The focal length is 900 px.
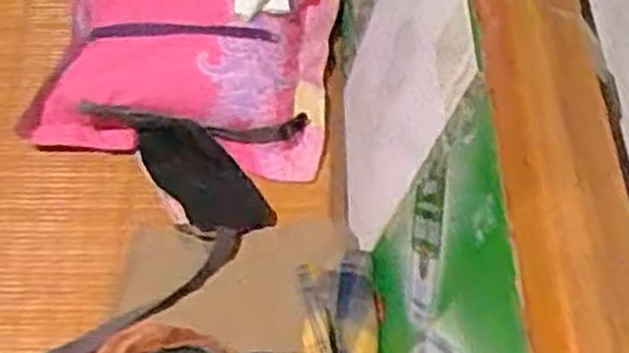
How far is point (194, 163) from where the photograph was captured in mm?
1000

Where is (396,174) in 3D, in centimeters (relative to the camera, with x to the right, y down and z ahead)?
(8.3, -0.2, 92.8)

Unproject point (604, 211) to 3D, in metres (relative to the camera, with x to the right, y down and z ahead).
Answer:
(0.156, 0.018, 0.500)

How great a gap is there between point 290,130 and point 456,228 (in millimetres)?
403

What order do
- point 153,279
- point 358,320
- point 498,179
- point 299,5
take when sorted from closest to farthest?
point 498,179 < point 358,320 < point 153,279 < point 299,5

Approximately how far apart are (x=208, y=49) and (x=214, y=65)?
0.021m

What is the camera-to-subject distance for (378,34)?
0.942m

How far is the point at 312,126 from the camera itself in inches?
39.60

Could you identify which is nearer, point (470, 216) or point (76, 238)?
point (470, 216)

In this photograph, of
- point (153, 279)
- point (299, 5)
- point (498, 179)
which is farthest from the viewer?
point (299, 5)

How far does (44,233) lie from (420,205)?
451mm

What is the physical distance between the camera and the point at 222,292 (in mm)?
888

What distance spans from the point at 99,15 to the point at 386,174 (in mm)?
419

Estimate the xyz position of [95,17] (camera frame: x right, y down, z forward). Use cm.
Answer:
(-27.0, -19.6, 108.7)

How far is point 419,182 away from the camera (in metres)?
0.735

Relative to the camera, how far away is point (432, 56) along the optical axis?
33.53 inches

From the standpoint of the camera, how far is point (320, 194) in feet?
3.285

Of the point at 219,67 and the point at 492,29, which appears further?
the point at 219,67

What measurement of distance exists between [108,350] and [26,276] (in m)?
0.145

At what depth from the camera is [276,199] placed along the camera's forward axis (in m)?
0.997

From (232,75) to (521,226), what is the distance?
1.661ft

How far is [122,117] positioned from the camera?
1.001 m
